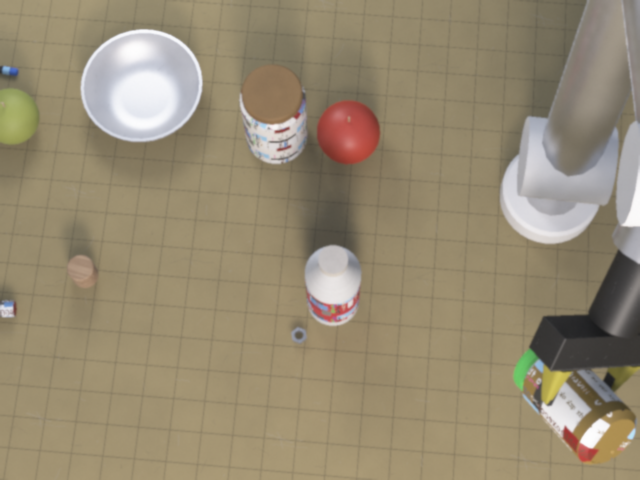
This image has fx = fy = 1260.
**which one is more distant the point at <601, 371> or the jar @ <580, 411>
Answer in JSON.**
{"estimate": "point at <601, 371>"}

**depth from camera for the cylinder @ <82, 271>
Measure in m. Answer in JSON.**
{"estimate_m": 1.41}

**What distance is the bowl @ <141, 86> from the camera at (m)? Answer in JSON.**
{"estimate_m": 1.50}

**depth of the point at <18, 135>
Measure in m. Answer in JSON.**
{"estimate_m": 1.45}

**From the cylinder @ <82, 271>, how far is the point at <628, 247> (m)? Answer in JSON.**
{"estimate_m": 0.64}

